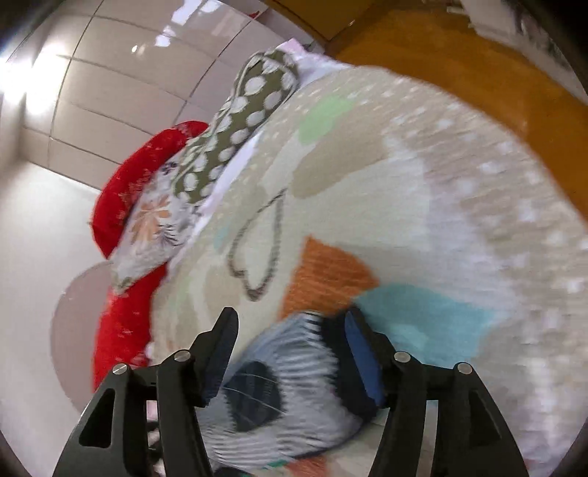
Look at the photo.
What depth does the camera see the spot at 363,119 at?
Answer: 18.5 centimetres.
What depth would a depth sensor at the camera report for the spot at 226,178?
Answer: 43.6 centimetres.
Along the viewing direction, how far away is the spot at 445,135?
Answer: 12.0 centimetres.
